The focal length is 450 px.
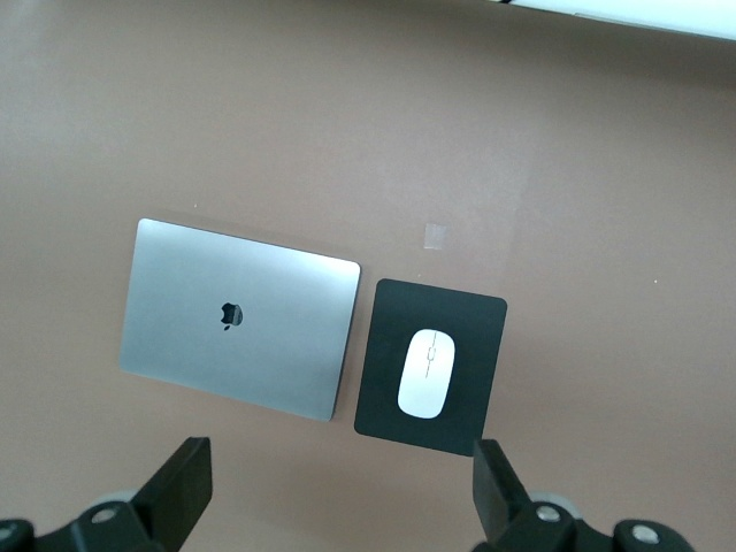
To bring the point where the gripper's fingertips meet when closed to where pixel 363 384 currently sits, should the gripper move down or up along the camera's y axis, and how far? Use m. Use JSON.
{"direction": "down", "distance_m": 0.072}

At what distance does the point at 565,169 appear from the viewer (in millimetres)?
518

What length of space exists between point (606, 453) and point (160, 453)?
597 mm

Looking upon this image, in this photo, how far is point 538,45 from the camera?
50.7cm

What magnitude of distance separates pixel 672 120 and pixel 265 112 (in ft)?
1.56

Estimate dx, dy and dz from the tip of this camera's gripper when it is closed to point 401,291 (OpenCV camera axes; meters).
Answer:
(0.048, -0.049, 0.393)

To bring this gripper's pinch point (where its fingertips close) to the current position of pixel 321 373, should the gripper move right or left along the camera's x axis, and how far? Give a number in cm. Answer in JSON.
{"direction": "left", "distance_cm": 5.4}

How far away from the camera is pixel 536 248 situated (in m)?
0.53

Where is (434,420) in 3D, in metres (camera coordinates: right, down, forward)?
(0.080, 0.178, 0.570)

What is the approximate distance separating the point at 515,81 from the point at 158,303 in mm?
527

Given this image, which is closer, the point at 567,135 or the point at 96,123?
the point at 567,135

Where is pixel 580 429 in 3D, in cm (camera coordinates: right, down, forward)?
(25.9, 18.5, 55.1)

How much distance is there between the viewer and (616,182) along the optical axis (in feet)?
1.68

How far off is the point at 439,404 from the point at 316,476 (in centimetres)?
19.8

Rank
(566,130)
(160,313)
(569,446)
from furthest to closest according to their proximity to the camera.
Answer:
1. (160,313)
2. (569,446)
3. (566,130)

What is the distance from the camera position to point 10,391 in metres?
0.65

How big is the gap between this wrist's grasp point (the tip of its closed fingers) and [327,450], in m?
0.46

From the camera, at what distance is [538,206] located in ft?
1.73

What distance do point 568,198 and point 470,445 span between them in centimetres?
32.8

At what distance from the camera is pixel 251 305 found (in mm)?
574

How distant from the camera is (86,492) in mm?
651

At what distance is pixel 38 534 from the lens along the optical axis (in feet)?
2.21

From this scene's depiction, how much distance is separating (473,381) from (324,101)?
1.284 feet

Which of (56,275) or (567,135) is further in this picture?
(56,275)

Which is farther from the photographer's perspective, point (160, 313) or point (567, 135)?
point (160, 313)

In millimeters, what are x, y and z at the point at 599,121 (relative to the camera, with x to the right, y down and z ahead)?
(262, -183, 507)

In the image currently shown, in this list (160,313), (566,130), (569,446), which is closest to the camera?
(566,130)
